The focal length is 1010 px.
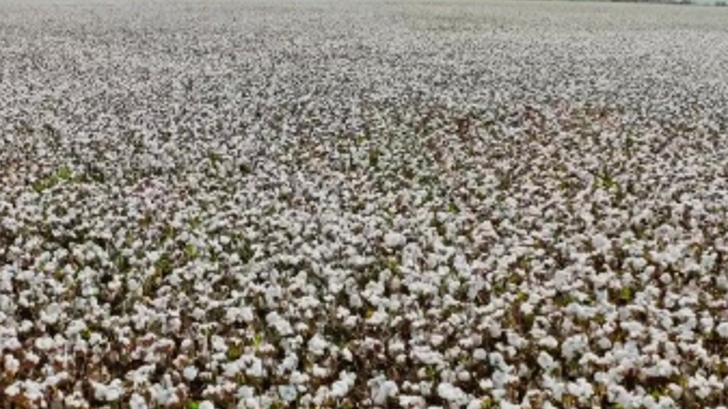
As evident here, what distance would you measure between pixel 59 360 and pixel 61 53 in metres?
28.0

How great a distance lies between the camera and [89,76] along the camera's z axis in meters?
27.8

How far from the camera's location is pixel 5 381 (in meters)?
7.59

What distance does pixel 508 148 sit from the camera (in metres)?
17.8

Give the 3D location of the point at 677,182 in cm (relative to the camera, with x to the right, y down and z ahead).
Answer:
(448, -29, 1513)

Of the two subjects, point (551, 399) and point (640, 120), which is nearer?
point (551, 399)

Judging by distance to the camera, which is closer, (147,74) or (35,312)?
(35,312)

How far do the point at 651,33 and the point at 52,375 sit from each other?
4454cm

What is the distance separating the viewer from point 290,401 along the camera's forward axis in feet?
24.3

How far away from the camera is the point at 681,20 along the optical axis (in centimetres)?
6074

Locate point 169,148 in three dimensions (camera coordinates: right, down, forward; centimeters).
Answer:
(-339, -98, 1741)

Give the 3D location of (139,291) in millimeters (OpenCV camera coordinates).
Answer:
(-2213, 848, 9757)

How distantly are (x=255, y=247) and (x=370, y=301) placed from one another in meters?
1.95

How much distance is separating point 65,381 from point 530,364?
3.72m

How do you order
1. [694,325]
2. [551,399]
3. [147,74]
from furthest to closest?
[147,74], [694,325], [551,399]

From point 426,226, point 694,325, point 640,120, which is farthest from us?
point 640,120

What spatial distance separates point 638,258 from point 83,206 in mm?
6984

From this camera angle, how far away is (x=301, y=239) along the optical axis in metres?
11.7

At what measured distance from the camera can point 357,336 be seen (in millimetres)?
8840

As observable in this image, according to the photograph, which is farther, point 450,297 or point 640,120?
point 640,120

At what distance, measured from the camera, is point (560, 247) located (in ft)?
37.2

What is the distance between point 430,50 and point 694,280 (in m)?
26.5

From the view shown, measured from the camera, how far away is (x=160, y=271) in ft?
34.8
